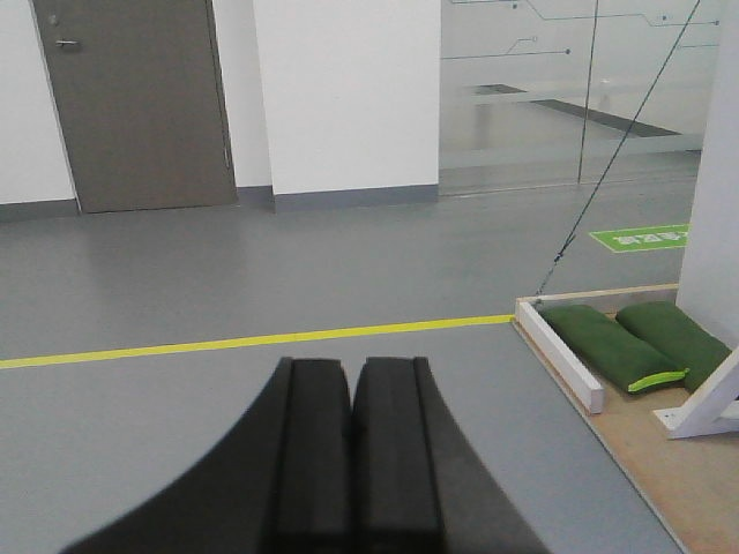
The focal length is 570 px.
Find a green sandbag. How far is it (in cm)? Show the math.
Pixel: (604, 345)
Edges: (550, 309), (663, 385)
Size in pixels = √((663 − 550)² + (385 − 309)²) = 136 px
Real size ≈ 39.6 cm
Distance = focal length × real size ÷ size in pixels = 570 × 39.6 ÷ 136 = 166.0 cm
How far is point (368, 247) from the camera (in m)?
2.625
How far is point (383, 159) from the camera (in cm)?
314.6
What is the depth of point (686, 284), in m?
1.843
